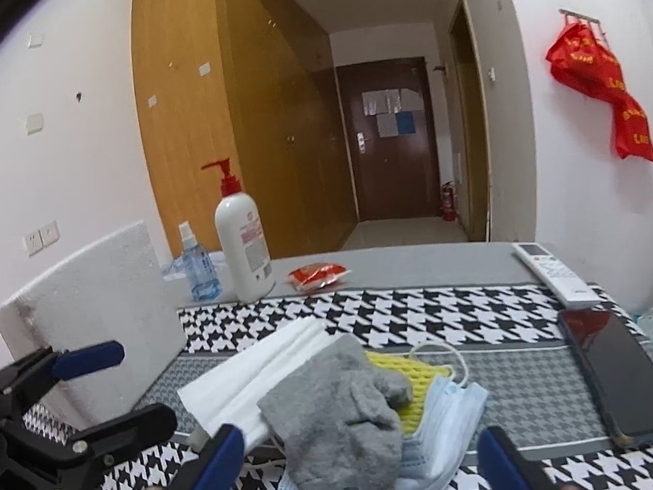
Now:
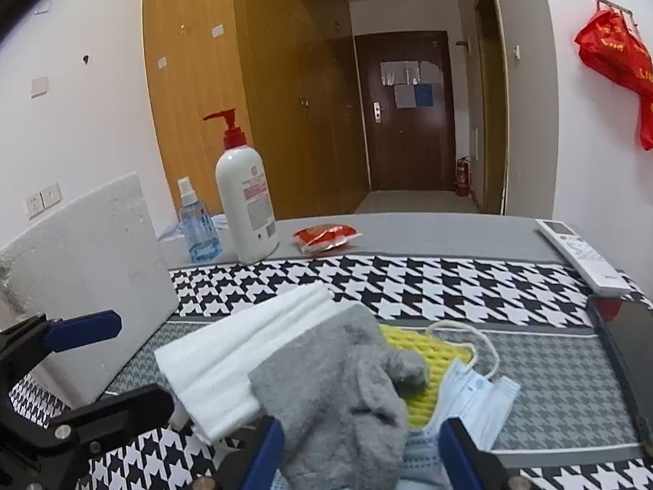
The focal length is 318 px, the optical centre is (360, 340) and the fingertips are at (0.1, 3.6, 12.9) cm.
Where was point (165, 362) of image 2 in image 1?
[190, 400]
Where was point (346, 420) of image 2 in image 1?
[343, 431]
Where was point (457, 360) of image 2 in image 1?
[438, 376]
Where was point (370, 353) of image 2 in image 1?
[360, 375]
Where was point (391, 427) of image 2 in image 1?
[388, 431]
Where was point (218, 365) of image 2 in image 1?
[235, 397]
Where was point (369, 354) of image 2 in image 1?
[360, 377]
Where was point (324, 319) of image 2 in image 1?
[319, 350]
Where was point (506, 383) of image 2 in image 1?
[477, 389]
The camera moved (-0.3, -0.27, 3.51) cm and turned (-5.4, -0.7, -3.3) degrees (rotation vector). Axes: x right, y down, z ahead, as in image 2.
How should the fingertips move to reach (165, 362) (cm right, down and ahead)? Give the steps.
Match in image 1: (190, 400)
Lens distortion: too large to triangulate
Depth by eye ≈ 14.8 cm
Right of the camera ≈ -10.5 cm
Down from the camera ≈ 1.2 cm
Offset = (right, down, depth) - fingertips = (-10.5, 1.2, 14.8) - (0.1, 3.6, 12.9) = (-10.6, -2.4, 1.9) cm
Between the fingers? no
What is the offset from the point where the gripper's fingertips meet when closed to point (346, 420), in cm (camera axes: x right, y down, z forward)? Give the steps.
Match in image 1: (343, 431)
Lens distortion: too large to triangulate
Depth by eye ≈ 13.5 cm
Right of the camera = (x - centre x) * depth / focal length = (346 - 360) * 13.5 / 318 = -0.6 cm
Down from the camera = (y - centre y) * depth / focal length = (420 - 340) * 13.5 / 318 = 3.4 cm
Offset = (right, down, depth) - fingertips = (-0.6, 3.4, 13.5) - (0.1, 3.6, 12.9) = (-0.7, -0.2, 0.6) cm
Between the fingers? maybe
